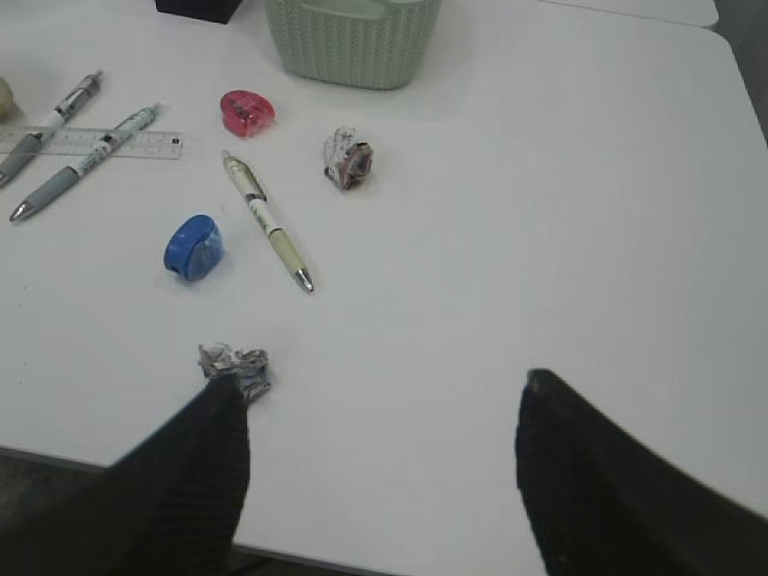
range to the pink sharpener @ (x=249, y=113) from gripper tips: 0.402 m
fingertip-to-blue pencil sharpener @ (x=196, y=246) distance: 0.279 m
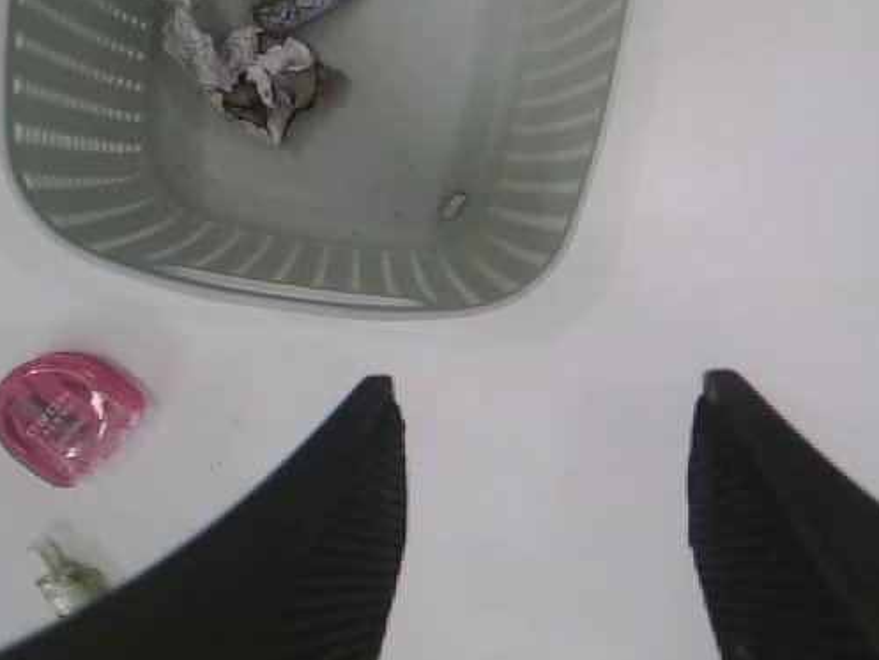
range to the pink sharpener from gripper tips: 0.226 m
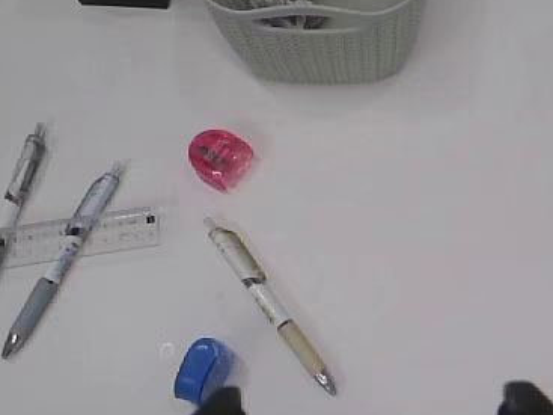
range to the blue sharpener from gripper tips: 0.330 m
